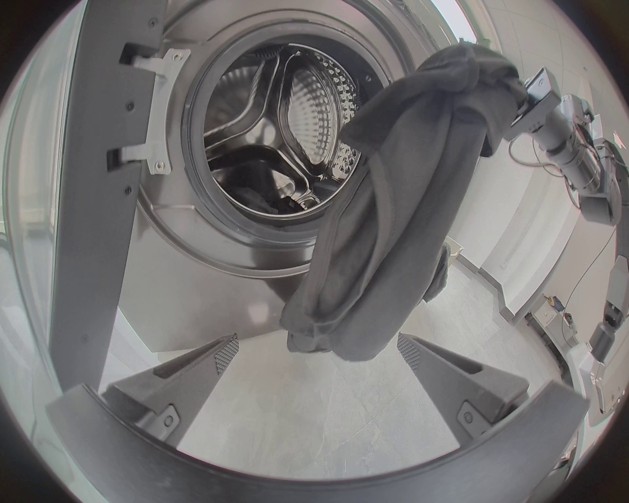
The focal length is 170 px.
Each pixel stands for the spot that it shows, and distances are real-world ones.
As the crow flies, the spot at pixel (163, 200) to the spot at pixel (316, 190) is forty-six centimetres.
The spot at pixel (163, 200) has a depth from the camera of fifteen centimetres.
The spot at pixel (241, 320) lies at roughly thirty-three centimetres from the camera.
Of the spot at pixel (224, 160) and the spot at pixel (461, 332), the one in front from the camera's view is the spot at pixel (224, 160).
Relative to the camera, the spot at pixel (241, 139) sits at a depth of thirty-six centimetres.
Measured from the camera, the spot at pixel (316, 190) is fifty-five centimetres away.
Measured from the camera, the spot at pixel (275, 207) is forty-six centimetres away.
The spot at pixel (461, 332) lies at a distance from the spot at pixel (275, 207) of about one hundred six centimetres.
